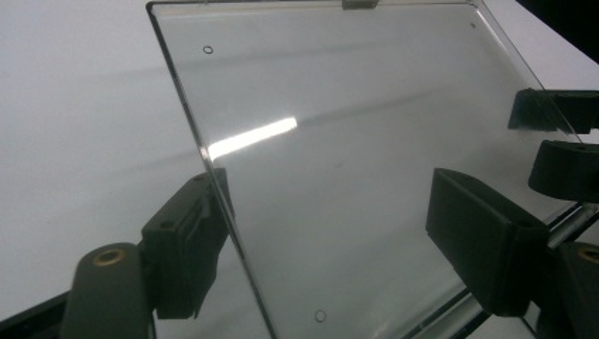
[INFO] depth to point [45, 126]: 13.8 cm
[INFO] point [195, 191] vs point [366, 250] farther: point [366, 250]
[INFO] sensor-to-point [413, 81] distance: 23.1 cm
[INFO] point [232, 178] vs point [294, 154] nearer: point [232, 178]
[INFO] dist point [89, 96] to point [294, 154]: 10.7 cm
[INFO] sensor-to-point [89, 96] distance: 15.3 cm
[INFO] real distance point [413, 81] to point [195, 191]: 20.1 cm
